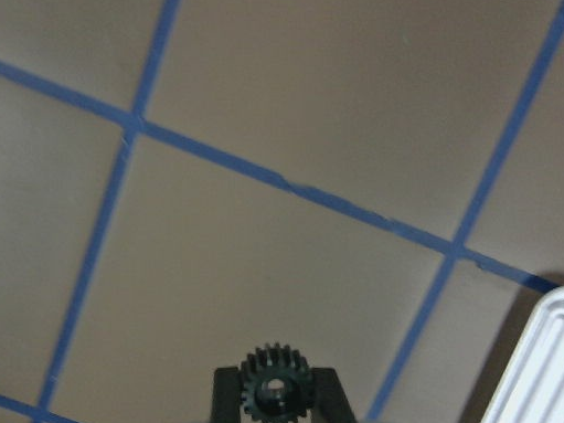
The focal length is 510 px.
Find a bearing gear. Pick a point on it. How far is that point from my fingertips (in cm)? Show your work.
Where the fingertips would meet: pixel (275, 400), depth ≈ 16.0 cm
Bearing gear: pixel (275, 374), depth ≈ 14.5 cm
Forward = object depth - fingertip depth = 14.5 - 16.0 = -1.5 cm
Right of the fingertips ≈ -0.1 cm
Down from the fingertips ≈ -1.2 cm
Total distance = √(forward² + right² + down²) = √((-1.5)² + (-0.1)² + (-1.2)²) = 1.9 cm
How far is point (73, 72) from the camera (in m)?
0.34
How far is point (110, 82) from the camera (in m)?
0.34
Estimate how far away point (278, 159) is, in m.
0.35
